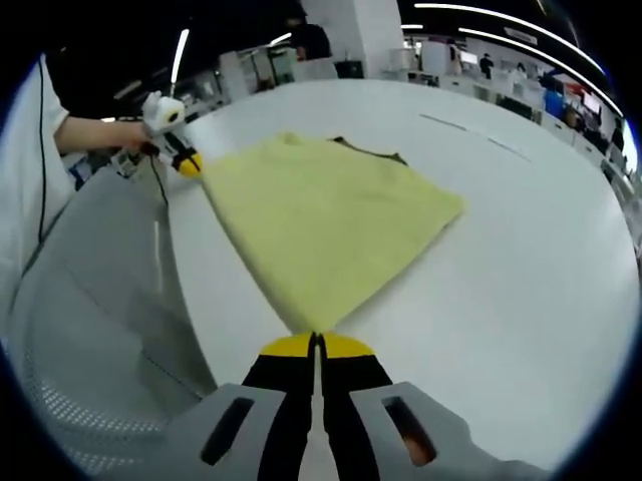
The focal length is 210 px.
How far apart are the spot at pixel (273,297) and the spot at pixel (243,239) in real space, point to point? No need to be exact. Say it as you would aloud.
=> three inches
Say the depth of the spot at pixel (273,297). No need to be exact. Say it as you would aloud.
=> six inches
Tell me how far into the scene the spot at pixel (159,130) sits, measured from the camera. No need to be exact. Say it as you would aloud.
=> eleven inches
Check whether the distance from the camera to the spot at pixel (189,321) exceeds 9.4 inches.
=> no
